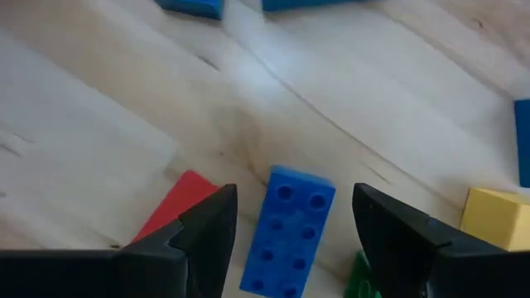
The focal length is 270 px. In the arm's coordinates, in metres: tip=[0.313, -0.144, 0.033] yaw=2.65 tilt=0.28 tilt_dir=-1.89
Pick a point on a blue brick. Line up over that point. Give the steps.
Blue brick: at (290, 236)
Spot straight below the gripper: (292, 185)
Error right in the picture ≈ -0.001 m
Error up in the picture ≈ -0.026 m
Picture right, in the arm's axes = (cos(yaw), sin(yaw)) = (cos(2.65), sin(2.65)) = (-0.882, 0.472)
Picture up, in the arm's axes = (-sin(yaw), cos(yaw)) = (-0.472, -0.882)
Move = error right · picture right + error up · picture up = -0.001 · (-0.882, 0.472) + (-0.026) · (-0.472, -0.882) = (0.013, 0.022) m
Target = tip + move = (0.313, -0.144) + (0.013, 0.022) = (0.326, -0.122) m
Distance to move = √(0.013² + 0.022²) = 0.026 m
Lined up before moving (within 0.02 m)? 0.026 ≥ 0.02, so no
